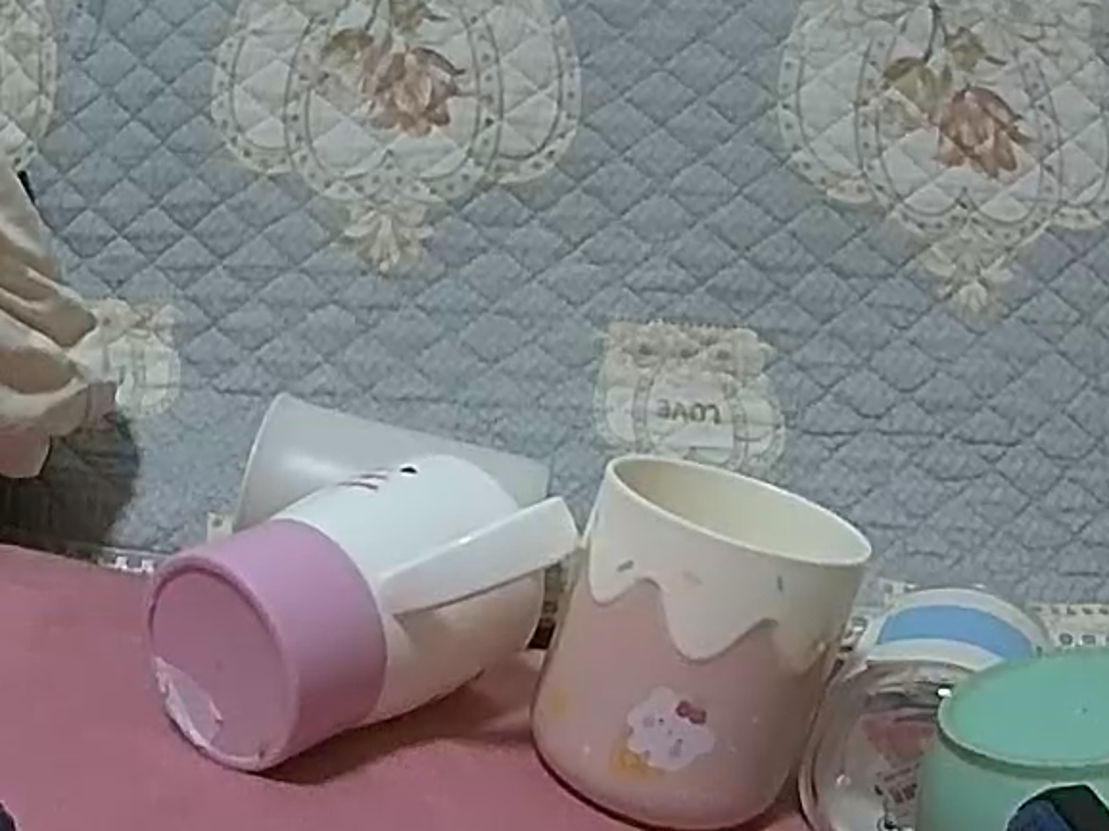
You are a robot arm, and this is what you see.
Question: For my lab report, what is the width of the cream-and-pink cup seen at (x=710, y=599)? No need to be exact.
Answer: ~8 centimetres

